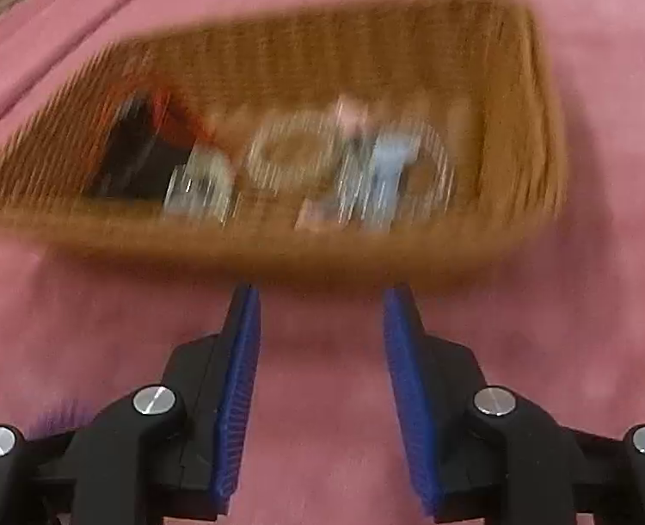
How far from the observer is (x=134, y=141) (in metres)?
0.247

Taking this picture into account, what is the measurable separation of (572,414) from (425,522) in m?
0.060

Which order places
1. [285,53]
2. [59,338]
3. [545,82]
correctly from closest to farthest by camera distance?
[545,82]
[59,338]
[285,53]

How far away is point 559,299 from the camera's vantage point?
191 mm

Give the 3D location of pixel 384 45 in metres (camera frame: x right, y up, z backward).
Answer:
(0.036, 0.122, -0.281)

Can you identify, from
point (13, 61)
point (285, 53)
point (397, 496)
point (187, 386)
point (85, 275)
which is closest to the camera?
point (187, 386)

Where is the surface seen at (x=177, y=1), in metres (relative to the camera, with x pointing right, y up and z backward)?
(-0.174, 0.304, -0.556)

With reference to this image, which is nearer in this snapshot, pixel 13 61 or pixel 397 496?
pixel 397 496

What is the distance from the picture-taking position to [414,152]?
0.787 feet

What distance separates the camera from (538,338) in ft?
0.600

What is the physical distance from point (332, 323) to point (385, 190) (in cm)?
6.2

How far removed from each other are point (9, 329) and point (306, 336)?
166 millimetres

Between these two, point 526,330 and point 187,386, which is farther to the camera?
point 526,330

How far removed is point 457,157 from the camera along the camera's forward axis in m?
0.248

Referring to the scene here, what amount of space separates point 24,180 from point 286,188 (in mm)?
158

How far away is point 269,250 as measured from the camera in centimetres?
16.7

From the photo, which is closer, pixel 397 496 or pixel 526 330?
pixel 397 496

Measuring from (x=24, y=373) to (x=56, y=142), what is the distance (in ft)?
0.471

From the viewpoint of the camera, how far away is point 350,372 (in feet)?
0.641

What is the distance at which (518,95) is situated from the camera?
20.3cm

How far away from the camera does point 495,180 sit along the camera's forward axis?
213mm

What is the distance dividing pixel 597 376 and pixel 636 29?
272mm

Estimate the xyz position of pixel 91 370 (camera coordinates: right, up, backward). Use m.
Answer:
(-0.103, -0.052, -0.222)
